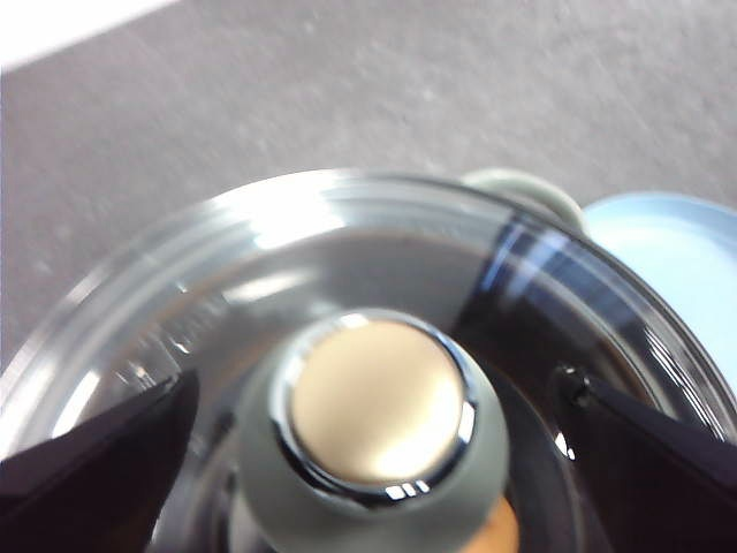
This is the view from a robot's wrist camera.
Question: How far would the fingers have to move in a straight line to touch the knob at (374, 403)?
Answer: The fingertips are 0.014 metres from the knob at (374, 403).

